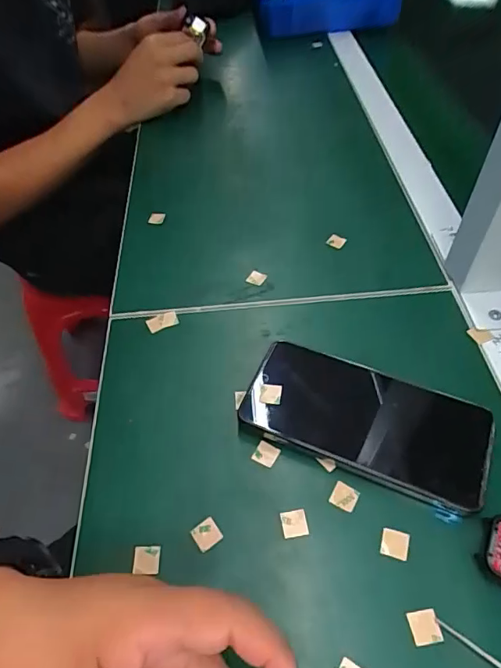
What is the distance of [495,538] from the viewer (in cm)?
26.8

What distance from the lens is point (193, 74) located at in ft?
1.939

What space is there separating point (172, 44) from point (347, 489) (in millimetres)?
561

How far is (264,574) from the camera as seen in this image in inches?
10.57

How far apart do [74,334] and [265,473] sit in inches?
43.49

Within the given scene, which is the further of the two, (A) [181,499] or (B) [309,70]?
(B) [309,70]

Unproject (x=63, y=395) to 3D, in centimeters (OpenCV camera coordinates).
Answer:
(-42.6, 13.9, 104.7)

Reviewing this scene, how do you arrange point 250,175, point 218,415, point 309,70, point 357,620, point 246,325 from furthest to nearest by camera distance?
point 309,70
point 250,175
point 246,325
point 218,415
point 357,620

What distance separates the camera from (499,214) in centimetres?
32.9

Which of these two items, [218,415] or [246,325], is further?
[246,325]

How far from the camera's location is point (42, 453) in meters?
1.101

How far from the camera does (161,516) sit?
293 mm

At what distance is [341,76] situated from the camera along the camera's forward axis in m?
0.723

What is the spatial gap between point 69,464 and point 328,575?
38.14 inches

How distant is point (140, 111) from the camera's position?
598 mm

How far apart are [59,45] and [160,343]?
51.3 cm

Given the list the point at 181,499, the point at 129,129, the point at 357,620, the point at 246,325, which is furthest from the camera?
the point at 129,129

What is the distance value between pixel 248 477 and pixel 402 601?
0.372ft

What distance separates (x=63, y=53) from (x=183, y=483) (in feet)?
2.055

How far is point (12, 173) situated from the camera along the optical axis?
1.961 ft

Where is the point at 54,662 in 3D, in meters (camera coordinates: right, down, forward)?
(-0.078, 0.130, 0.182)

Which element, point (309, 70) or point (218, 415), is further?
point (309, 70)

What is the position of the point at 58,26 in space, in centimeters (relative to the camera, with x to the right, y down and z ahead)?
(-28.5, -45.6, 68.3)
